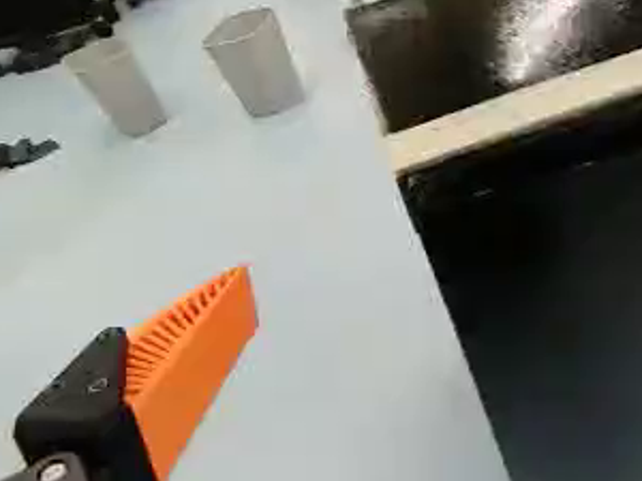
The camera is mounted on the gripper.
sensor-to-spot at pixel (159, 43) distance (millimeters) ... 3670
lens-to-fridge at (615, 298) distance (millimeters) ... 431
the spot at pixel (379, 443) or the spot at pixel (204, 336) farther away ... spot at pixel (379, 443)
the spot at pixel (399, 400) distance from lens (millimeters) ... 1129
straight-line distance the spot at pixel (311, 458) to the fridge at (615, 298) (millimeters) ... 837
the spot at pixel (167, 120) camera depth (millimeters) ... 2652
